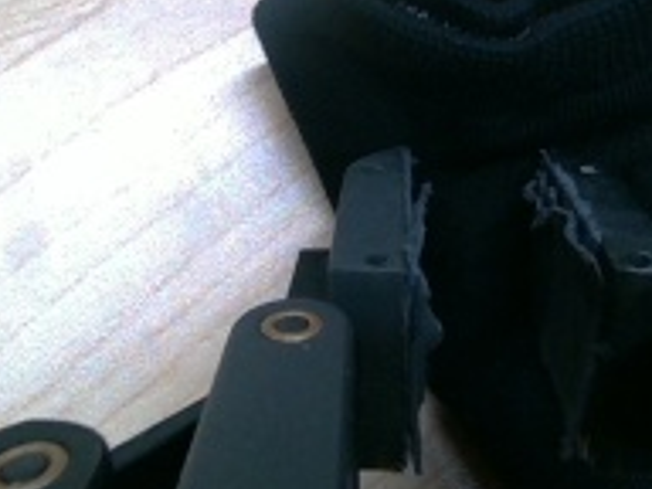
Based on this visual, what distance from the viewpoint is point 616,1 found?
8.4 cm

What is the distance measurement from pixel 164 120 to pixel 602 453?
0.075m

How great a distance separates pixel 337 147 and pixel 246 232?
2.1cm

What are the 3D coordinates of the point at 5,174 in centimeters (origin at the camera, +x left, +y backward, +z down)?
(4.4, -10.7, -1.0)

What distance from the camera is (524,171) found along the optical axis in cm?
9.3

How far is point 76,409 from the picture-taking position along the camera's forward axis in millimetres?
104

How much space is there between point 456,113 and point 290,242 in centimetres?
3.4

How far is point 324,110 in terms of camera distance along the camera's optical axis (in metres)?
0.094

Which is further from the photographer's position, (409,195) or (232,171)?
(232,171)

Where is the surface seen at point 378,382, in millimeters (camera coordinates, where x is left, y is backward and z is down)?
(-6, -76, 14)

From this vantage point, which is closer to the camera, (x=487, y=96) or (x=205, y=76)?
(x=487, y=96)

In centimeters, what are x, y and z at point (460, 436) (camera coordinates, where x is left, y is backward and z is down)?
(-2.0, -11.0, 2.9)

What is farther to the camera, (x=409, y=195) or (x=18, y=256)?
(x=18, y=256)

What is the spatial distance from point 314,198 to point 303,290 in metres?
0.031

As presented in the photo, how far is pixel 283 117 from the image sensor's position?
0.372 ft

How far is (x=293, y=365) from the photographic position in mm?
66

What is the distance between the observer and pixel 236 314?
109 mm

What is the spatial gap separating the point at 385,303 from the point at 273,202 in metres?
0.042

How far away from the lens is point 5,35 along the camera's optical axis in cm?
11.0

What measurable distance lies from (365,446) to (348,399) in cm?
1.9

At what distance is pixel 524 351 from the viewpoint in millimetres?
91
